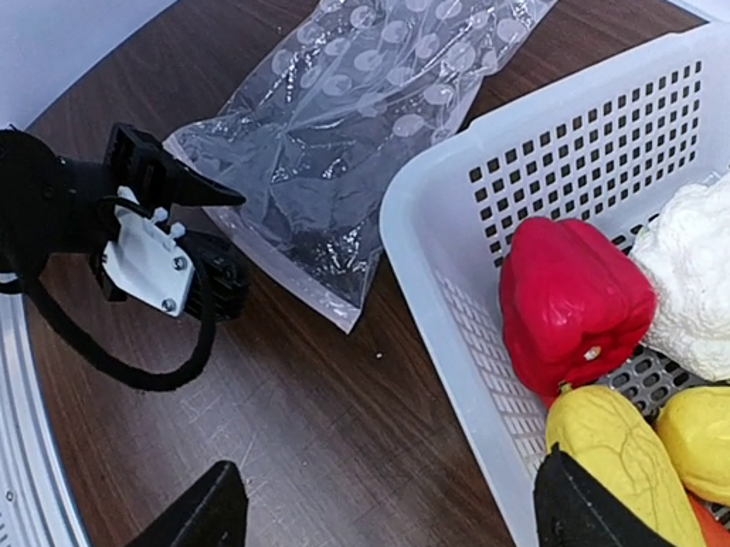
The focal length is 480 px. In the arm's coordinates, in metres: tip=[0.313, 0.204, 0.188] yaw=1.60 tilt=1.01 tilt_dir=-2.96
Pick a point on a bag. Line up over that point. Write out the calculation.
Bag: pixel (362, 102)
Where the gripper would land: (466, 495)
Error right in the picture ≈ -0.059 m
Error up in the picture ≈ 0.301 m
Picture right, in the arm's axes = (cos(yaw), sin(yaw)) = (cos(1.60), sin(1.60)) = (-0.029, 1.000)
Picture up, in the arm's axes = (-sin(yaw), cos(yaw)) = (-1.000, -0.029)
Move = error right * picture right + error up * picture up = -0.059 * (-0.029, 1.000) + 0.301 * (-1.000, -0.029) = (-0.299, -0.068) m
New position = tip + move = (0.313, 0.204) + (-0.299, -0.068) = (0.014, 0.136) m
Distance to move = sqrt((-0.299)^2 + (-0.068)^2) = 0.307 m
Already lined up (within 0.02 m)? 0.307 >= 0.02, so no
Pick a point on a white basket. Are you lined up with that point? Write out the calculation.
White basket: pixel (418, 216)
Where the gripper would land: (466, 495)
Error right in the picture ≈ -0.004 m
Error up in the picture ≈ 0.119 m
Picture right, in the arm's axes = (cos(yaw), sin(yaw)) = (cos(1.60), sin(1.60)) = (-0.029, 1.000)
Picture up, in the arm's axes = (-sin(yaw), cos(yaw)) = (-1.000, -0.029)
Move = error right * picture right + error up * picture up = -0.004 * (-0.029, 1.000) + 0.119 * (-1.000, -0.029) = (-0.119, -0.007) m
New position = tip + move = (0.313, 0.204) + (-0.119, -0.007) = (0.194, 0.197) m
Distance to move = sqrt((-0.119)^2 + (-0.007)^2) = 0.119 m
Lined up (within 0.02 m)? 0.119 >= 0.02, so no
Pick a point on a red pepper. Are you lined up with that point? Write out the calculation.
Red pepper: pixel (567, 301)
Where the gripper would land: (466, 495)
Error right in the picture ≈ 0.057 m
Error up in the picture ≈ 0.074 m
Picture right, in the arm's axes = (cos(yaw), sin(yaw)) = (cos(1.60), sin(1.60)) = (-0.029, 1.000)
Picture up, in the arm's axes = (-sin(yaw), cos(yaw)) = (-1.000, -0.029)
Move = error right * picture right + error up * picture up = 0.057 * (-0.029, 1.000) + 0.074 * (-1.000, -0.029) = (-0.076, 0.055) m
New position = tip + move = (0.313, 0.204) + (-0.076, 0.055) = (0.237, 0.259) m
Distance to move = sqrt((-0.076)^2 + 0.055^2) = 0.094 m
Lined up (within 0.02 m)? 0.094 >= 0.02, so no
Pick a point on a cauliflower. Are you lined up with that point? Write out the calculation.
Cauliflower: pixel (723, 272)
Where the gripper would land: (466, 495)
Error right in the picture ≈ 0.138 m
Error up in the picture ≈ 0.078 m
Picture right, in the arm's axes = (cos(yaw), sin(yaw)) = (cos(1.60), sin(1.60)) = (-0.029, 1.000)
Picture up, in the arm's axes = (-sin(yaw), cos(yaw)) = (-1.000, -0.029)
Move = error right * picture right + error up * picture up = 0.138 * (-0.029, 1.000) + 0.078 * (-1.000, -0.029) = (-0.082, 0.136) m
New position = tip + move = (0.313, 0.204) + (-0.082, 0.136) = (0.231, 0.340) m
Distance to move = sqrt((-0.082)^2 + 0.136^2) = 0.159 m
Lined up (within 0.02 m)? 0.159 >= 0.02, so no
